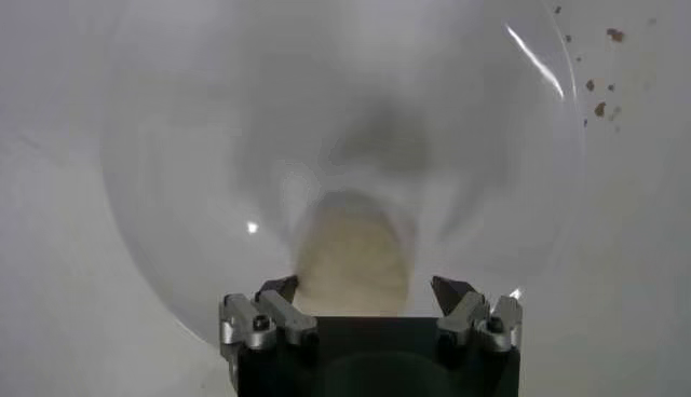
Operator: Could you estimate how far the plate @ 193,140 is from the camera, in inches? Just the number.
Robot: 9.1
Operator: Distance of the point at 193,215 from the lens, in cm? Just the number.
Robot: 23.5
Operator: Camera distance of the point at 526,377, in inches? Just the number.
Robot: 11.4
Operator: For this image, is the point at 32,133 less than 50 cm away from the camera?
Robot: yes
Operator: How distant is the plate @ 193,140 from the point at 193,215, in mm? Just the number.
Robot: 49
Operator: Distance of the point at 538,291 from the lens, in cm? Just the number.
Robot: 28.2
